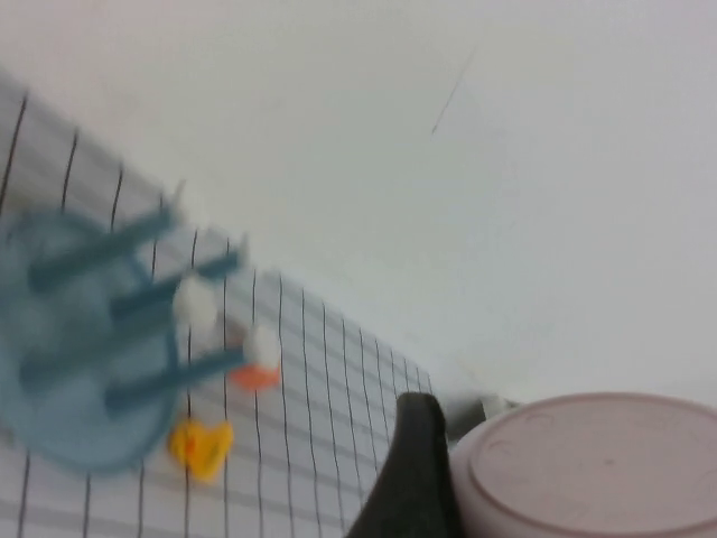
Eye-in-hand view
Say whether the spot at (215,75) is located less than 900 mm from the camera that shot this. Yes
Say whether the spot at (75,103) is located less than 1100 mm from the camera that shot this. Yes
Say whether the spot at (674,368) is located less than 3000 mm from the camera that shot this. Yes
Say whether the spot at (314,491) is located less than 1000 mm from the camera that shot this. Yes
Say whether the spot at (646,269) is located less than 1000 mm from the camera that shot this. Yes
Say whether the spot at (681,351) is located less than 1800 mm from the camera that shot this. Yes
